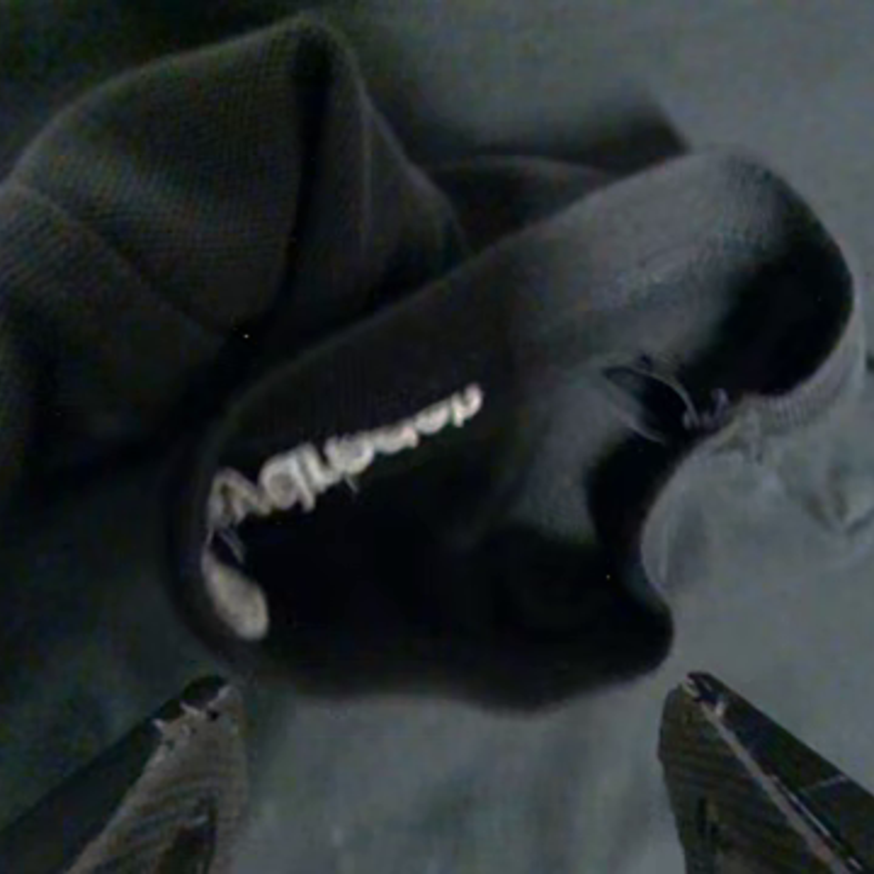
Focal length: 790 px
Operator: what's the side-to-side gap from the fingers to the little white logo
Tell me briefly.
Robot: From here, 25 millimetres left.
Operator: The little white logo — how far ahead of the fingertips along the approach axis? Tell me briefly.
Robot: Around 46 millimetres forward.
